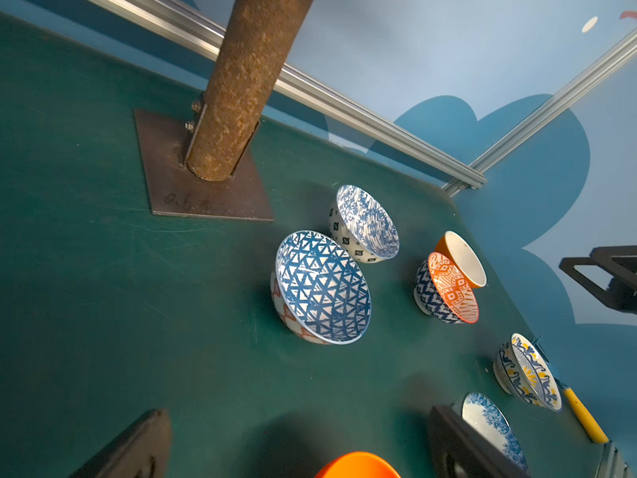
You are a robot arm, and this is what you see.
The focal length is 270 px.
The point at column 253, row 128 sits 27.7 centimeters from the camera.
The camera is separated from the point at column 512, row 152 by 76.0 centimeters.
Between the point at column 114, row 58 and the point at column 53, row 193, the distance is 20.6 centimeters.
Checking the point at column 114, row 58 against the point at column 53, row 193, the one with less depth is the point at column 53, row 193.
